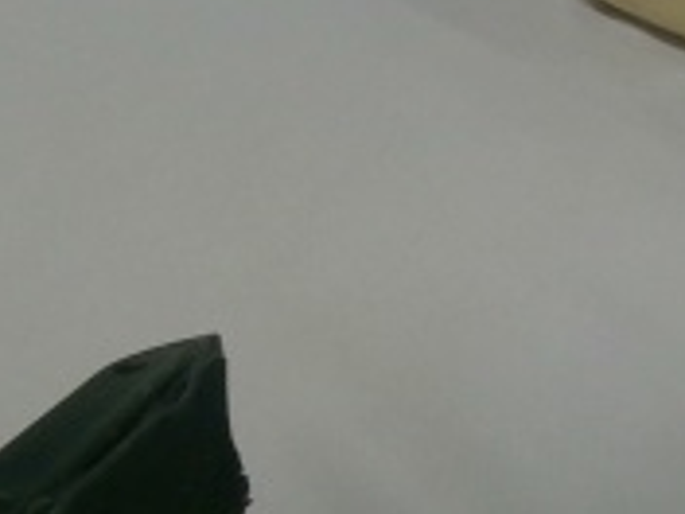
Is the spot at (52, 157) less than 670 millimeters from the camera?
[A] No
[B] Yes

B

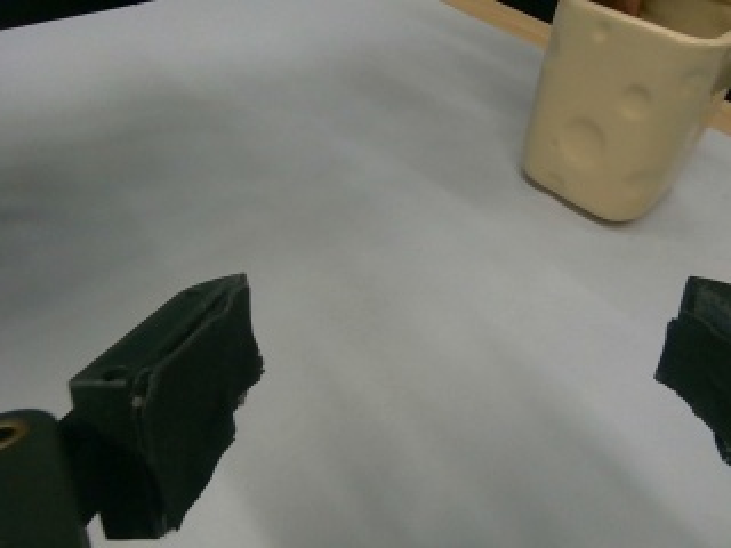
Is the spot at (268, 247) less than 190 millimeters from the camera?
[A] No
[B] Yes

A

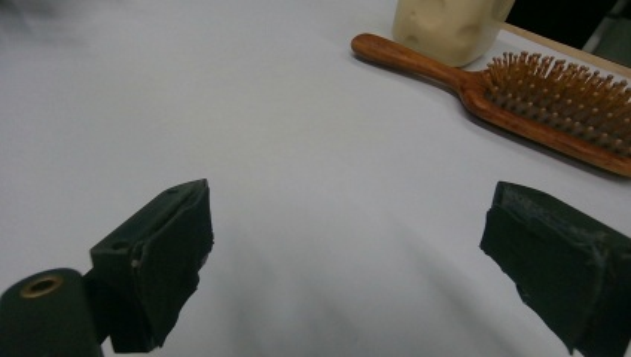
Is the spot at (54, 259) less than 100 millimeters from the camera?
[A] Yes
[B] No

B

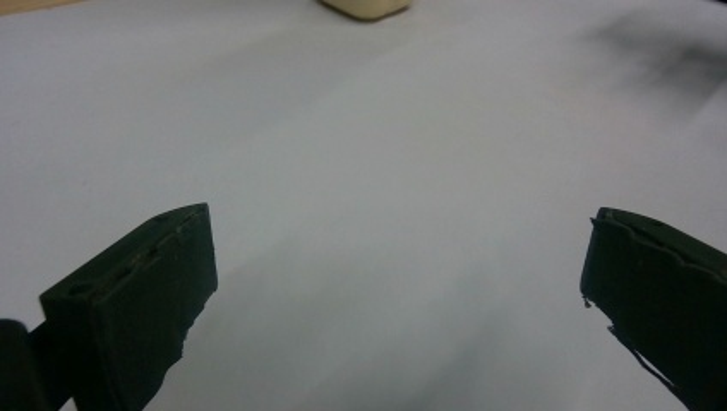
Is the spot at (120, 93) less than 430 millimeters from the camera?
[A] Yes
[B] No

A

